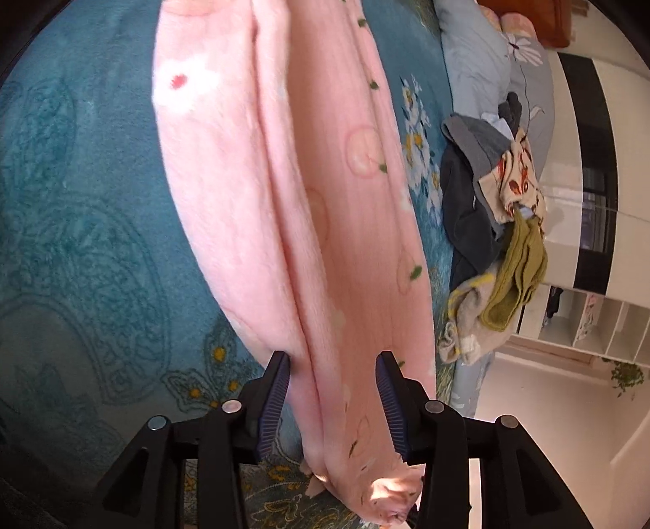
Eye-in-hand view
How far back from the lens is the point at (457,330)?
0.460 meters.
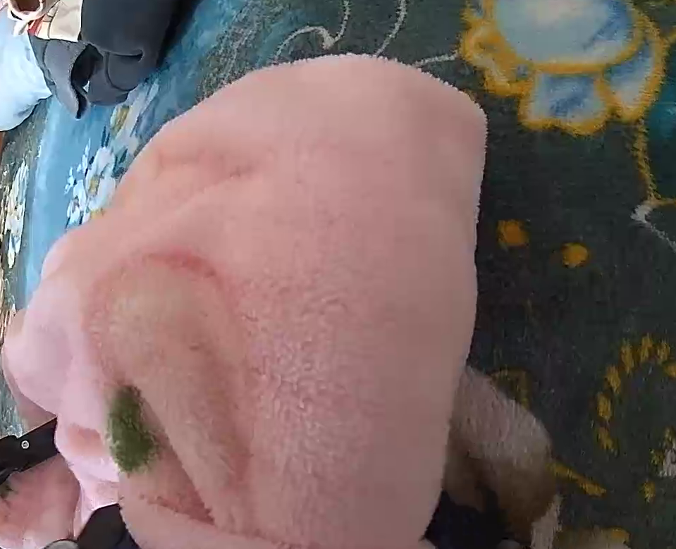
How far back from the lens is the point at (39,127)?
0.597 meters.
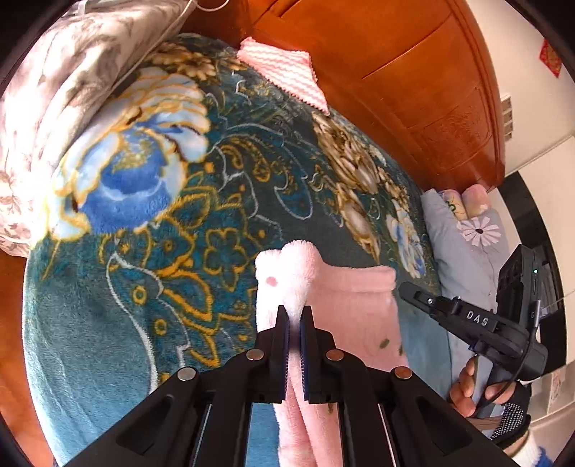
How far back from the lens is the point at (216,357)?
0.117 meters.
